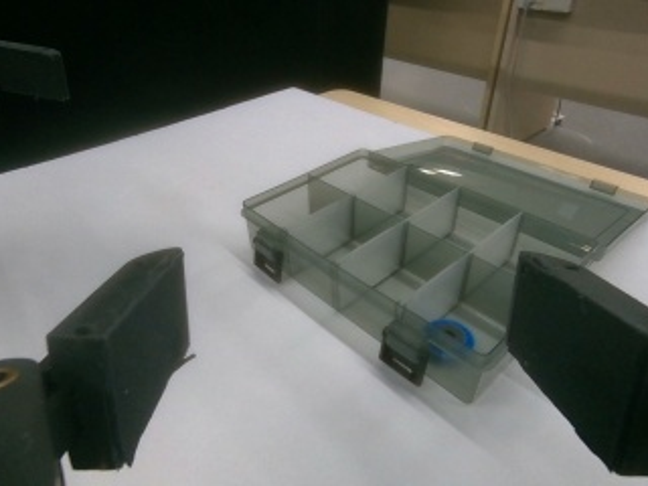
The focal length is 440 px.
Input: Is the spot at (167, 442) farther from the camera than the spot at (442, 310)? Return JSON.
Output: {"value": false}
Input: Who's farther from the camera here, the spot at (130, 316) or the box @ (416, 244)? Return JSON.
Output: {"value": "box @ (416, 244)"}
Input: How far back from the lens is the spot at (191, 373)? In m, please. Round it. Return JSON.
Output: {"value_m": 0.24}
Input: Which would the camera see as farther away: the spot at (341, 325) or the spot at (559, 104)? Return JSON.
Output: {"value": "spot at (559, 104)"}
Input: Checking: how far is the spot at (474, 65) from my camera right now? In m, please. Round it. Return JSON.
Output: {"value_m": 1.65}
